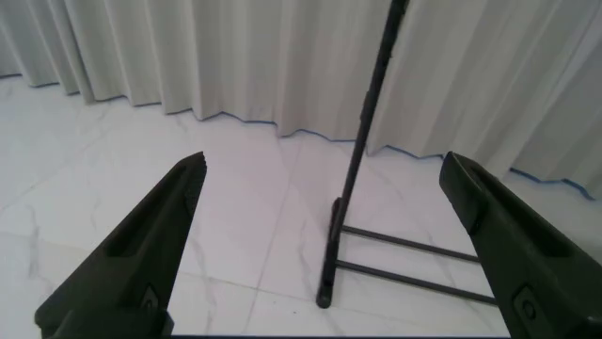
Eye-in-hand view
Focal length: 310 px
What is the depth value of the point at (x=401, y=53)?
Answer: Roughly 44.7 inches.
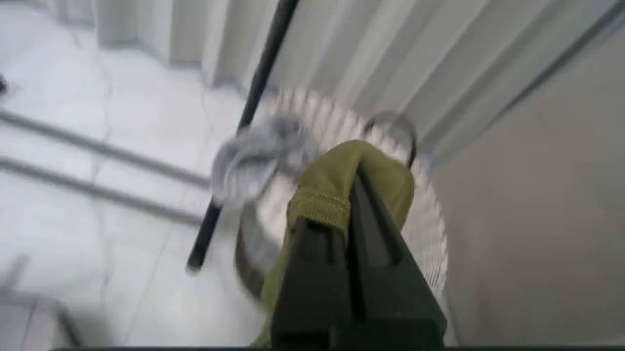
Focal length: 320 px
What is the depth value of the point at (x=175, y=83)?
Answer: Roughly 49.1 inches.
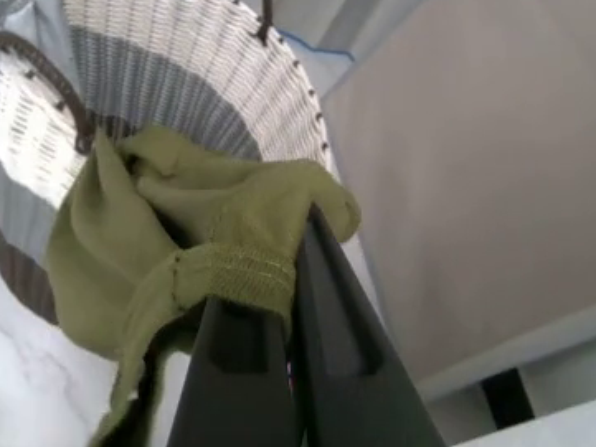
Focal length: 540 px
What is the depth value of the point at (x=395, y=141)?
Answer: Roughly 48.6 inches.
